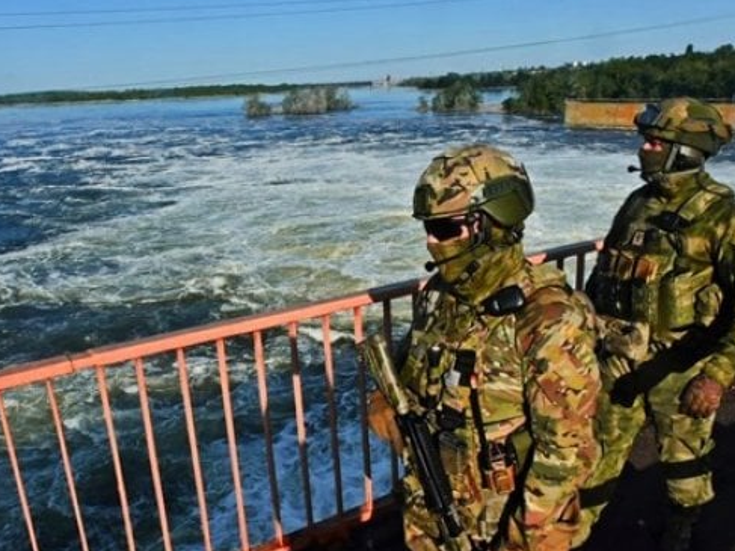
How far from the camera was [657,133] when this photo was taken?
2.82m

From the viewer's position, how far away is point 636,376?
3011 millimetres

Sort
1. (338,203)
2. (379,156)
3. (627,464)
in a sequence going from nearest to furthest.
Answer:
1. (627,464)
2. (338,203)
3. (379,156)

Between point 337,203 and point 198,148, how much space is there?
2754 cm

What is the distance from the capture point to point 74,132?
71726mm

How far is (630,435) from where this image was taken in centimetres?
316

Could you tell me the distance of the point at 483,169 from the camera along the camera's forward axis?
6.35 ft

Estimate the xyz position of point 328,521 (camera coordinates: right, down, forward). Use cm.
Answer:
(-18, 114, 338)

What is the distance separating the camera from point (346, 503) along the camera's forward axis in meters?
6.10

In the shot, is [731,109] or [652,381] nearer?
[652,381]

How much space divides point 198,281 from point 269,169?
771 inches

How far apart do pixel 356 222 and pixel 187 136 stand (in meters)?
45.5

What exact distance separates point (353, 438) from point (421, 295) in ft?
17.8

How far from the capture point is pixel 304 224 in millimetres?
19294

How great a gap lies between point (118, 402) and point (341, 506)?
6.00 m

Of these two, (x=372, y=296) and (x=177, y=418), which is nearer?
(x=372, y=296)

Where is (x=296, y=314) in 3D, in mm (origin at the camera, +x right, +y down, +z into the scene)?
(-285, 158, 2949)

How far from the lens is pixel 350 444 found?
729 cm

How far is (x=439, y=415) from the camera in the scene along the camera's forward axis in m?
2.08

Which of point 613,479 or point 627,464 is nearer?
point 613,479

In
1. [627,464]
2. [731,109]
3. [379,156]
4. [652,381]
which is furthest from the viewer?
[731,109]

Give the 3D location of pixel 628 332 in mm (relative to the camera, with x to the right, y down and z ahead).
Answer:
(1031, 227, 2890)

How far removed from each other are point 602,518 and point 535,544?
159 cm
